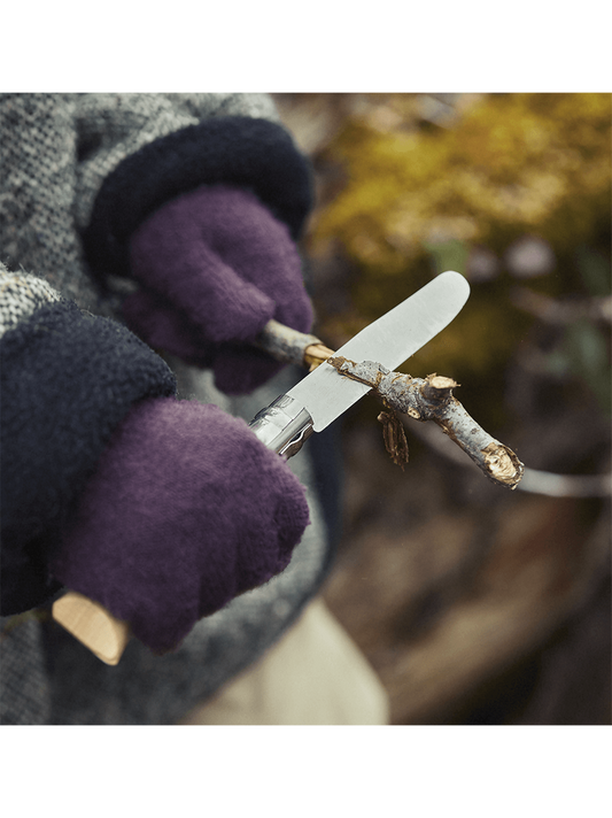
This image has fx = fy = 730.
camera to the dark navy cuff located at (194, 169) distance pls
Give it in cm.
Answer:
31.1
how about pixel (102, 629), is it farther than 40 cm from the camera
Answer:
Nope.
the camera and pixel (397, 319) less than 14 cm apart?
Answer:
Nope.
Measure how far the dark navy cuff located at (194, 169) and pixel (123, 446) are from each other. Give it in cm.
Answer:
13.9
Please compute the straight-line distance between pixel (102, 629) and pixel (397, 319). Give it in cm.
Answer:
15.0
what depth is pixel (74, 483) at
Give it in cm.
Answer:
22.0
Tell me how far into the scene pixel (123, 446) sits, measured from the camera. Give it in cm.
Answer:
23.3
